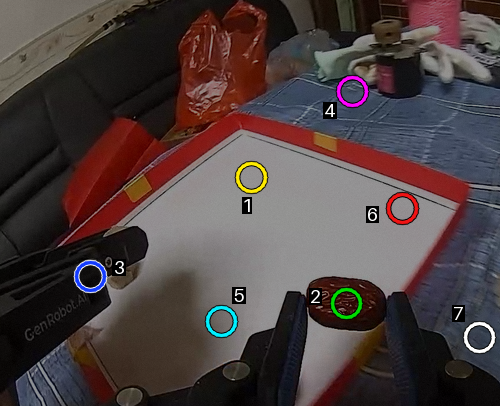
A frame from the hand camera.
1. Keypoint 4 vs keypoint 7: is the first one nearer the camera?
No
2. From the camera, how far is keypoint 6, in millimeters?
It's 250mm away.
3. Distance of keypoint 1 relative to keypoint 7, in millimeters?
That's roughly 234mm.
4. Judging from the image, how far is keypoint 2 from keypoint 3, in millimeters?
91mm or so.
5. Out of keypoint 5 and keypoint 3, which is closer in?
Pretty sure it's keypoint 3.
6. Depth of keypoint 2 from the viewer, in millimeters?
I'd estimate 111mm.
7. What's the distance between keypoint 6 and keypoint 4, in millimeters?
It's about 223mm.
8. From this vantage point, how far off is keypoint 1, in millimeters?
Roughly 332mm from the viewpoint.
